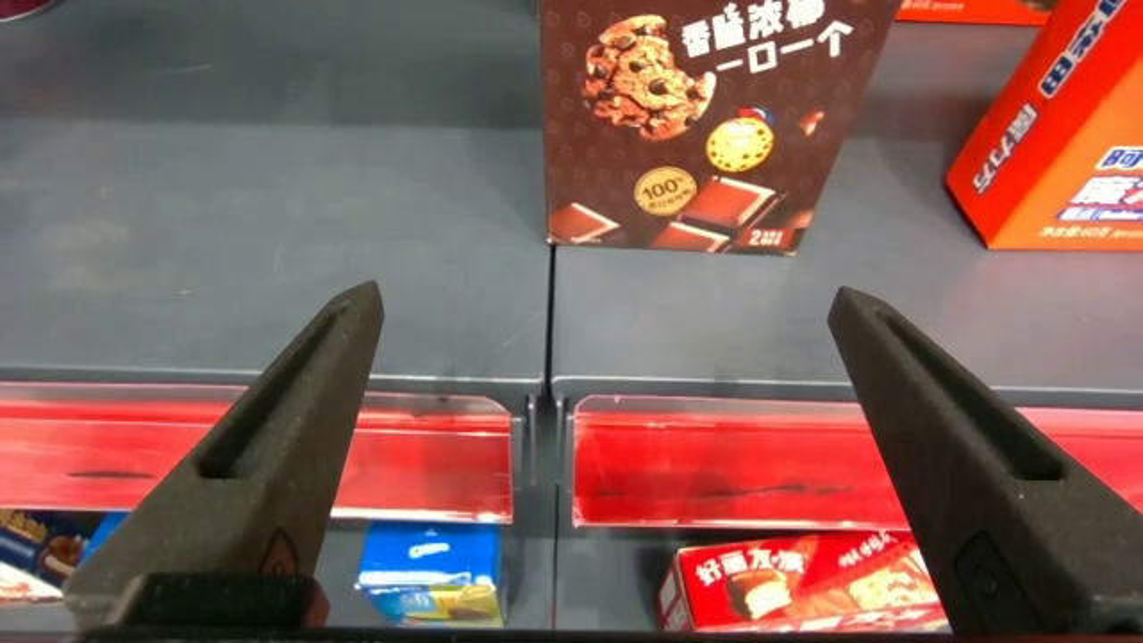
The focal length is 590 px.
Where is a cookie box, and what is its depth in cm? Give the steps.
Location: (715, 116)
Opposite edges: (544, 125), (851, 127)
Size in pixels = sqrt((851 - 544)^2 + (127 - 125)^2) = 307 px
True size: about 9.4 cm
Distance from the camera = focal length * true size / size in pixels = 590 * 9.4 / 307 = 18.1 cm
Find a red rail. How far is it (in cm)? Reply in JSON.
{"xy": [715, 465], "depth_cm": 17.9}
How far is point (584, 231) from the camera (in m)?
0.21
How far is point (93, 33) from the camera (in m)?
0.31
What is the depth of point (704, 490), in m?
0.18
